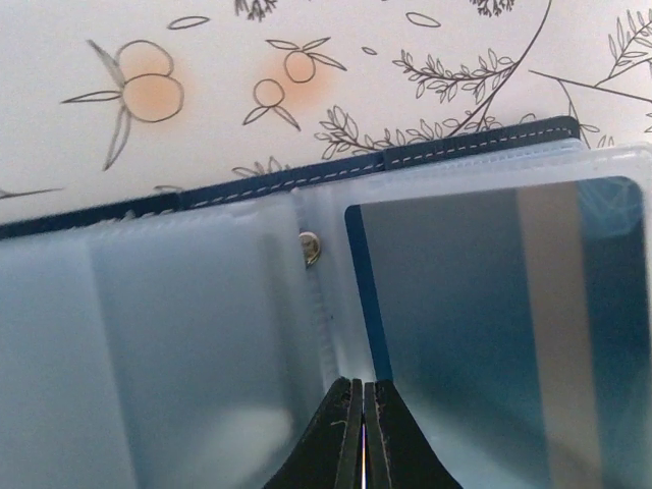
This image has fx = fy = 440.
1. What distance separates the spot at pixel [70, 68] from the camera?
~0.082 m
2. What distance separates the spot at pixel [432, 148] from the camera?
~0.106 m
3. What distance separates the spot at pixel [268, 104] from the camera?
~0.093 m
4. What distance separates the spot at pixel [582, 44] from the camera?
~0.117 m
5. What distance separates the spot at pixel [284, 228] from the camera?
~0.093 m
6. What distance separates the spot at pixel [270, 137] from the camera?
~0.094 m
